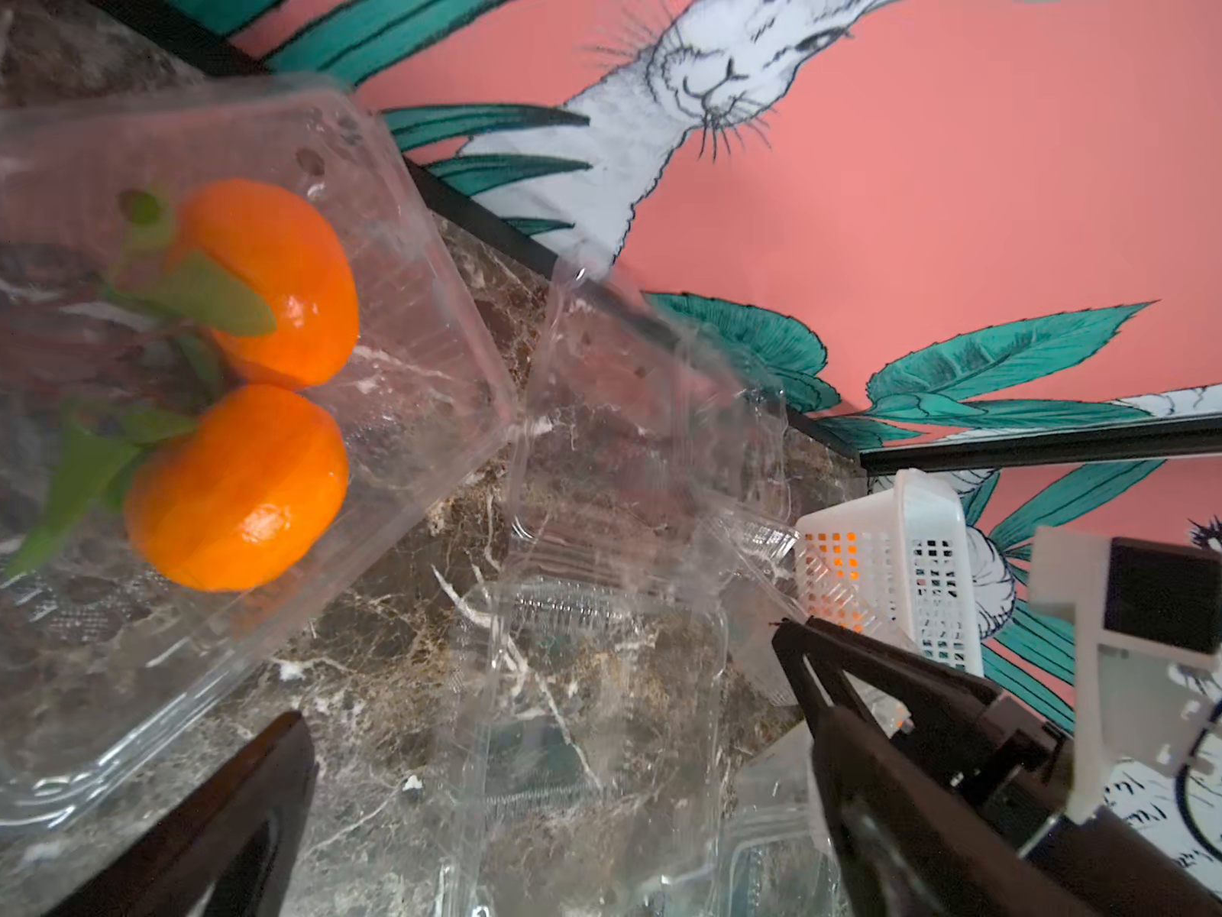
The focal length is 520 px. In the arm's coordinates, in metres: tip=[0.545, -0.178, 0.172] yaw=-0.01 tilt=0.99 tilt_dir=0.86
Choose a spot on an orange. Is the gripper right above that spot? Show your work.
Orange: pixel (233, 501)
Where the gripper would land: (291, 652)
Offset right in the image ≈ -0.038 m
Offset up in the image ≈ 0.047 m
Image right, in the arm's axes = (cos(yaw), sin(yaw)) = (cos(-0.01), sin(-0.01)) = (1.000, -0.010)
Image up, in the arm's axes = (-sin(yaw), cos(yaw)) = (0.010, 1.000)
Move = offset right × image right + offset up × image up = -0.038 × (1.000, -0.010) + 0.047 × (0.010, 1.000) = (-0.038, 0.047) m
New position = tip + move = (0.545, -0.178) + (-0.038, 0.047) = (0.507, -0.131) m
Distance to move = √((-0.038)² + 0.047²) = 0.060 m
Lined up (within 0.02 m)? 0.060 ≥ 0.02, so no
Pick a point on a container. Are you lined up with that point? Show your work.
Container: pixel (30, 682)
Where the gripper would land: (291, 652)
Offset right in the image ≈ -0.072 m
Offset up in the image ≈ -0.001 m
Image right, in the arm's axes = (cos(yaw), sin(yaw)) = (cos(-0.01), sin(-0.01)) = (1.000, -0.010)
Image up, in the arm's axes = (-sin(yaw), cos(yaw)) = (0.010, 1.000)
Move = offset right × image right + offset up × image up = -0.072 × (1.000, -0.010) + (-0.001) × (0.010, 1.000) = (-0.072, 0.000) m
New position = tip + move = (0.545, -0.178) + (-0.072, 0.000) = (0.473, -0.178) m
Distance to move = √((-0.072)² + 0.000²) = 0.072 m
Lined up (within 0.02 m)? 0.072 ≥ 0.02, so no
